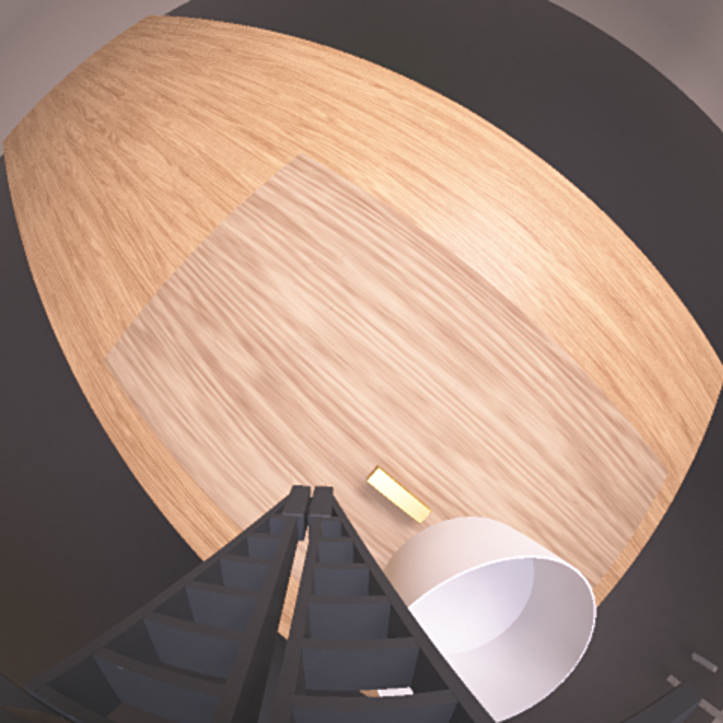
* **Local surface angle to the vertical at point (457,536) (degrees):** 1
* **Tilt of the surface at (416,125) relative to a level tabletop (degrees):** 0
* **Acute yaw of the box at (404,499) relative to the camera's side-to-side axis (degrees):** 40
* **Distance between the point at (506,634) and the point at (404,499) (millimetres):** 187
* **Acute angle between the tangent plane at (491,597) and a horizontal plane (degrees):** 0
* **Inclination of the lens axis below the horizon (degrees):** 80
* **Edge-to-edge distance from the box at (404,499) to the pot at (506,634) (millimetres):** 12
